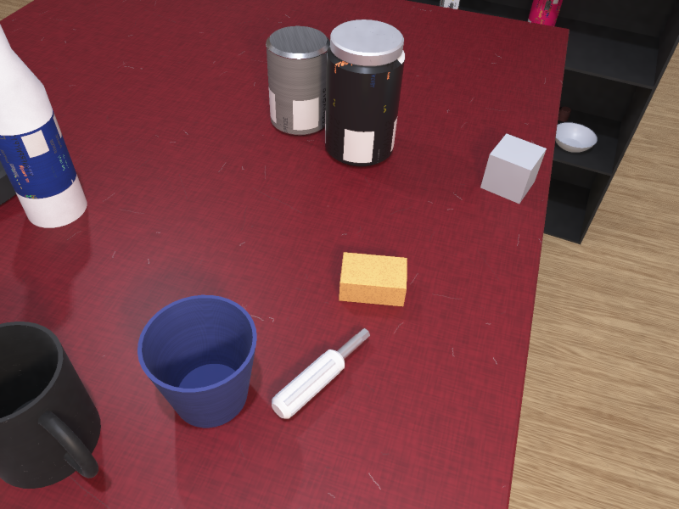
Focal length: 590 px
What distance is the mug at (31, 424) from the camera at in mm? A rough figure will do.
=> 373 millimeters
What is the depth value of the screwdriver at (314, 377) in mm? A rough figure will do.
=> 470 millimeters
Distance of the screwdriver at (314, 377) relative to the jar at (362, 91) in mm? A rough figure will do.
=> 308 millimeters
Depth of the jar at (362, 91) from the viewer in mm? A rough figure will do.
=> 612 millimeters
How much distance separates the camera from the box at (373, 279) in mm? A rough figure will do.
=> 536 millimeters
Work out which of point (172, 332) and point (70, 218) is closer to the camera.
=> point (172, 332)
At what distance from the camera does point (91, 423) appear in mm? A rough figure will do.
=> 436 millimeters
